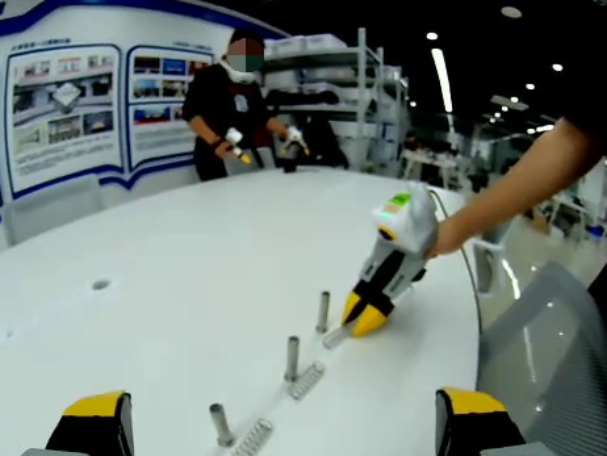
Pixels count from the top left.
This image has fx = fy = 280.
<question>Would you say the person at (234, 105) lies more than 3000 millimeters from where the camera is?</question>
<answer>No</answer>
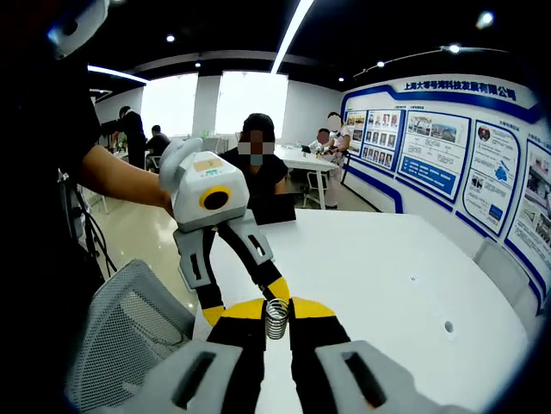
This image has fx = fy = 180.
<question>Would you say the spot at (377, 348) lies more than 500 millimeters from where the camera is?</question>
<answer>No</answer>
